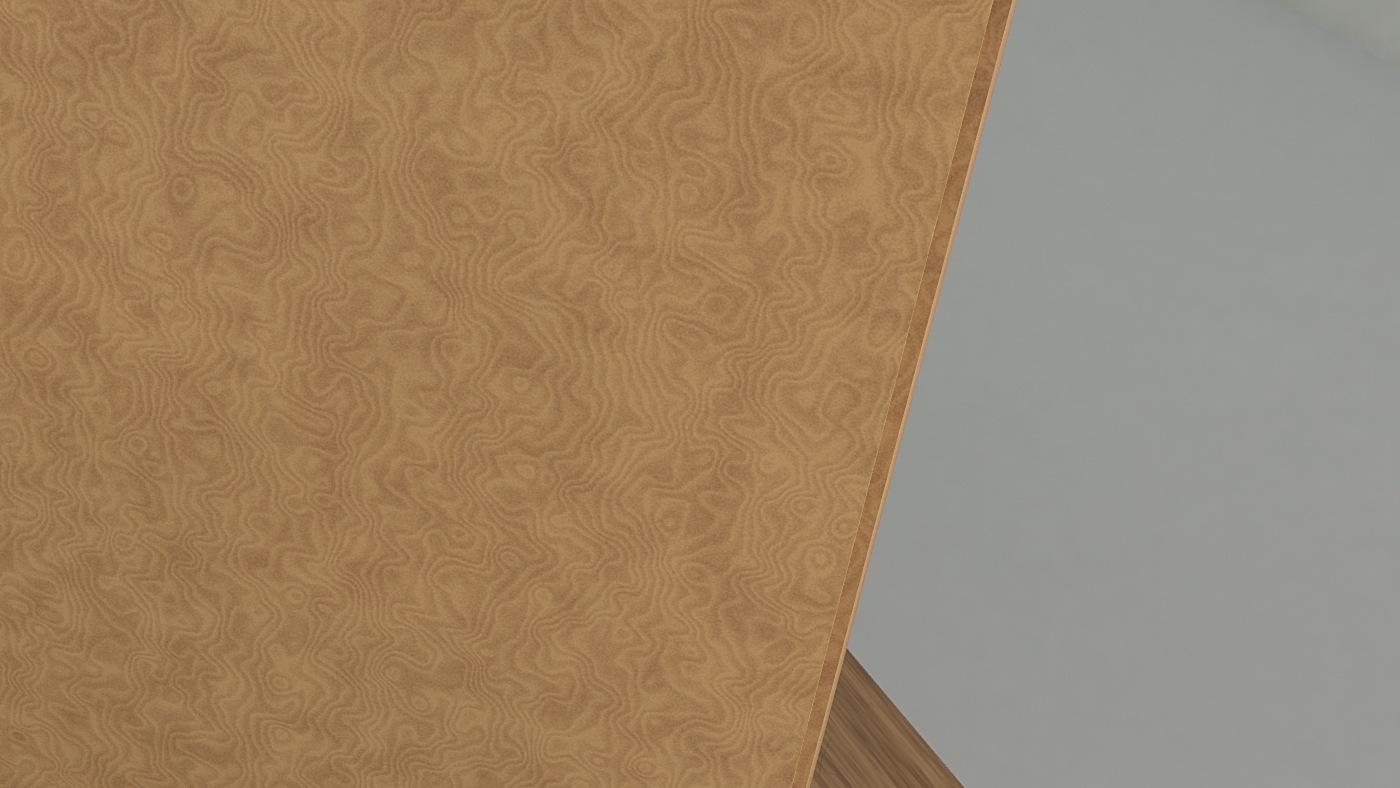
(1) how far away is pixel <1198, 547> from the camera in this shot
Give it in mm. Write numbers in words.
Solution: Two thousand four hundred seventy-eight millimetres
(2) From where this photo was taken, how far away is pixel <547, 366>? Give it in mm. Write numbers in words.
Solution: Five hundred twenty-four millimetres
(3) i need the depth for pixel <549, 149>
Give it in mm. Write numbers in words.
Solution: Four hundred eighty-eight millimetres
